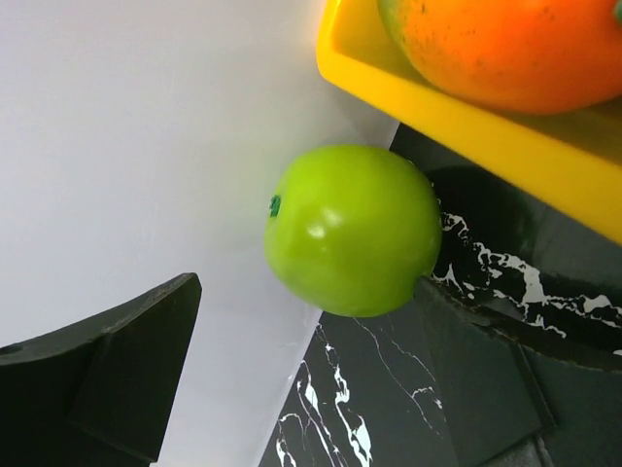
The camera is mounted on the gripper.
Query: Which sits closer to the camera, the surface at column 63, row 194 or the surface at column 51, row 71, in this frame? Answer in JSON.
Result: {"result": "surface at column 51, row 71"}
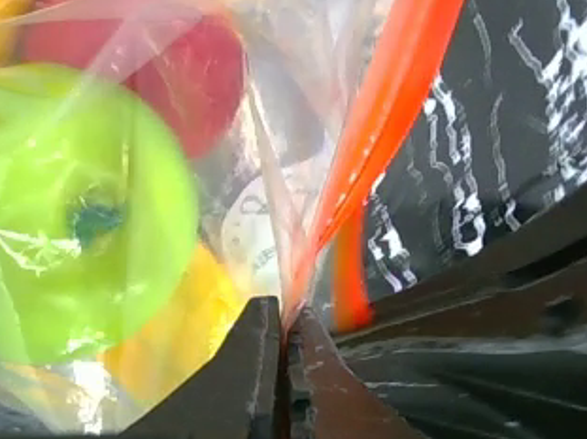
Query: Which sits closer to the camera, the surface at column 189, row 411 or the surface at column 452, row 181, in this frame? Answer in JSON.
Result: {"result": "surface at column 189, row 411"}
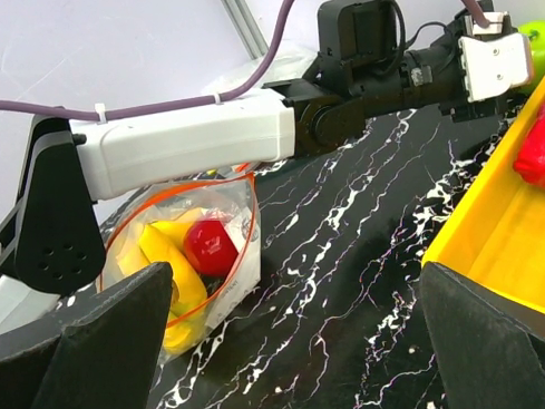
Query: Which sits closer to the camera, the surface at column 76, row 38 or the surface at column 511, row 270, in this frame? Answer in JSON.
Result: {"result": "surface at column 511, row 270"}
